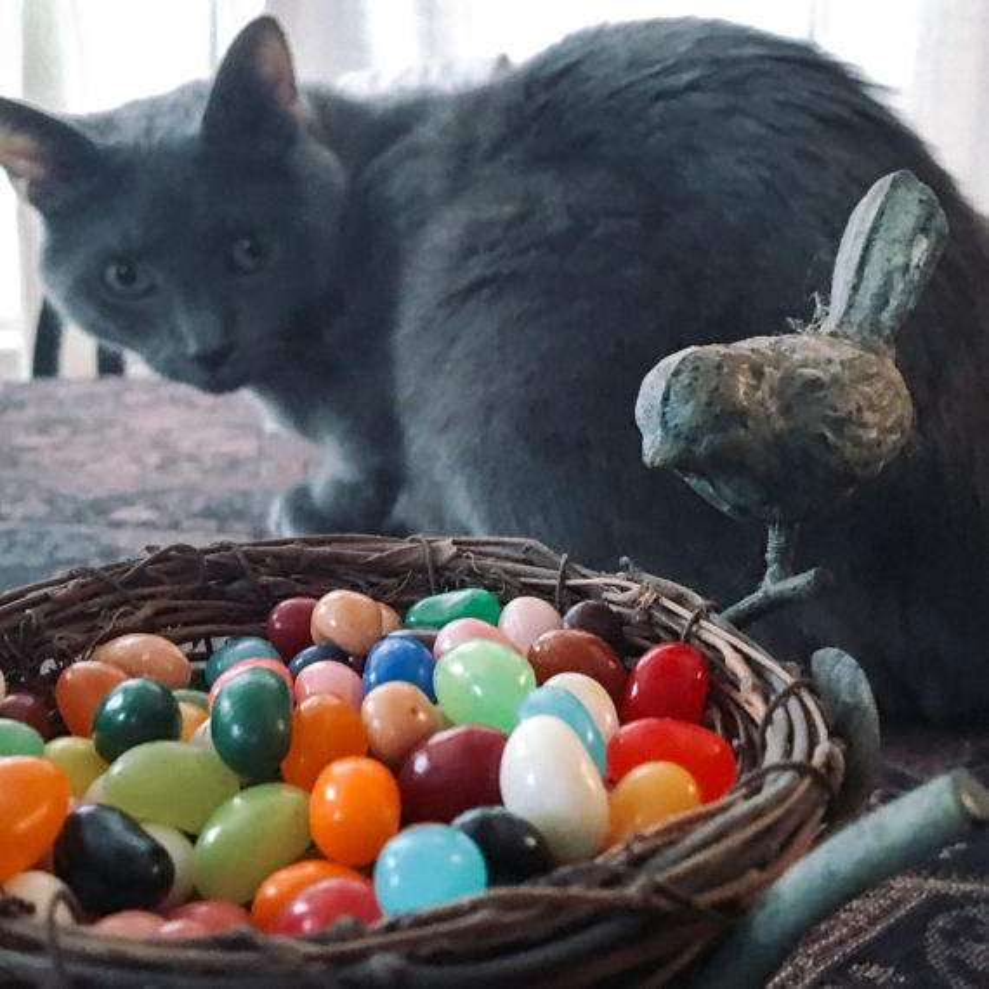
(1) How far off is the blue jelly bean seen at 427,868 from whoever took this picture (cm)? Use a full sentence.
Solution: The camera sees the blue jelly bean seen at 427,868 at a depth of 23.1 cm.
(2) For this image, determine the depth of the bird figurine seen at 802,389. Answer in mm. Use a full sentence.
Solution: The distance from the camera to the bird figurine seen at 802,389 is 253 mm.
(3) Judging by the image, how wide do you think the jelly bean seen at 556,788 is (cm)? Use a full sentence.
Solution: The real width of the jelly bean seen at 556,788 is roughly 1.3 cm.
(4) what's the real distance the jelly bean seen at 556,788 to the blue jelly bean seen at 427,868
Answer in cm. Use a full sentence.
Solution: Measured in 3D, the distance from the jelly bean seen at 556,788 to the blue jelly bean seen at 427,868 is 2.2 cm.
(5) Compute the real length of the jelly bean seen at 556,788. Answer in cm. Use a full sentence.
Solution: At full length, the jelly bean seen at 556,788 measures close to 2.0 cm.
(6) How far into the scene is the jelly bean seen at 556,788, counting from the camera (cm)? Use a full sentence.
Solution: The camera is separated from the jelly bean seen at 556,788 by 24.4 cm.
